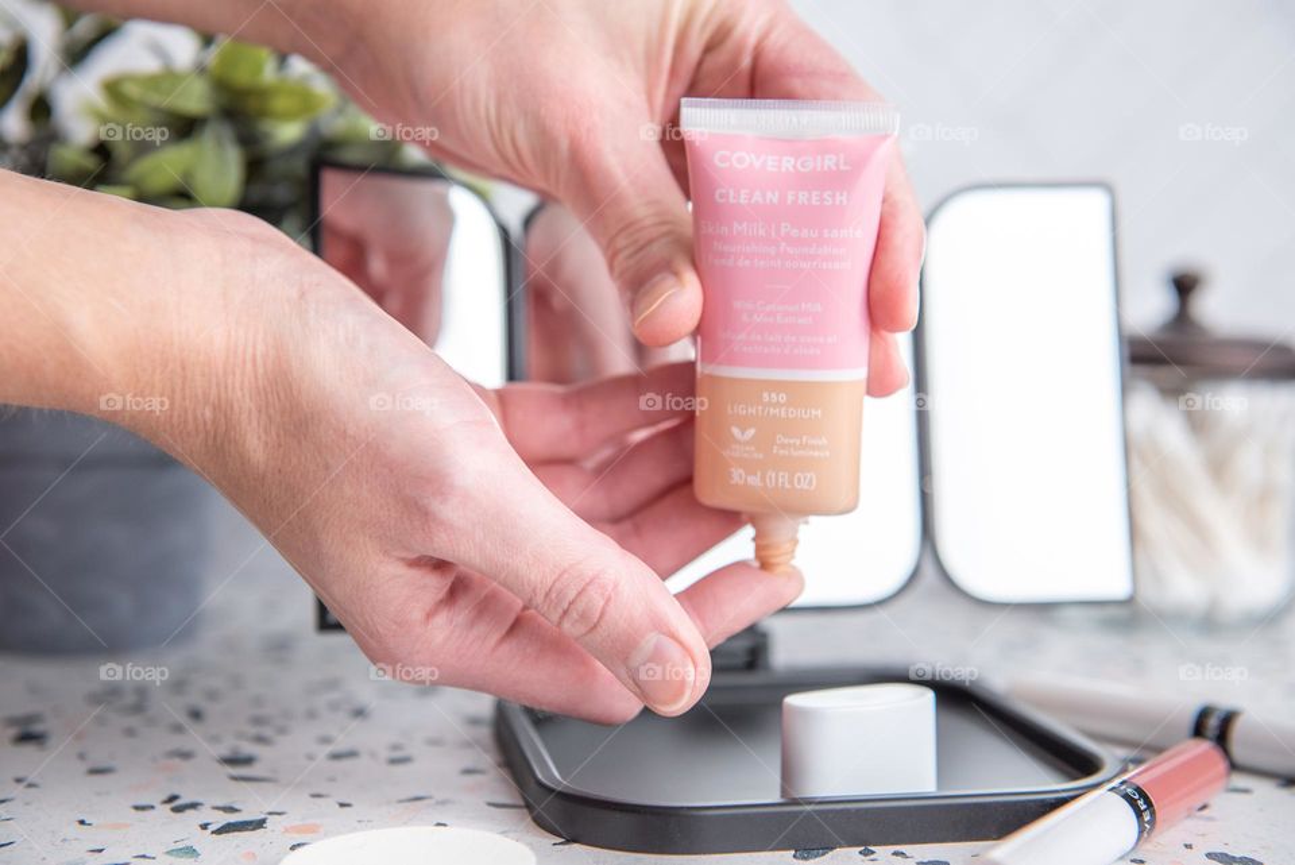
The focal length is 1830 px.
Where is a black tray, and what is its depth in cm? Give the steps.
Location: (743, 765)
Endpoints: (517, 776), (1116, 765)
Size in the image = sqrt((1116 - 517)**2 + (776 - 765)**2) = 599 px
True size ~ 15.7 cm
Distance from the camera = focal length * true size / size in the image = 1830 * 15.7 / 599 = 48.0 cm
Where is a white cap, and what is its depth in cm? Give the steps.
Location: (858, 741)
Endpoints: (783, 749), (934, 733)
Size in the image = sqrt((934 - 783)**2 + (749 - 733)**2) = 152 px
True size ~ 3.8 cm
Distance from the camera = focal length * true size / size in the image = 1830 * 3.8 / 152 = 45.8 cm
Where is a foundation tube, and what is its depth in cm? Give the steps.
Location: (781, 305)
Endpoints: (777, 568), (789, 103)
Size in the image = sqrt((789 - 777)**2 + (568 - 103)**2) = 465 px
True size ~ 12.0 cm
Distance from the camera = focal length * true size / size in the image = 1830 * 12.0 / 465 = 47.2 cm
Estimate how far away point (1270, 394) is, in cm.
65.6
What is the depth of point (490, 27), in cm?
55.7
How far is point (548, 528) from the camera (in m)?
0.434
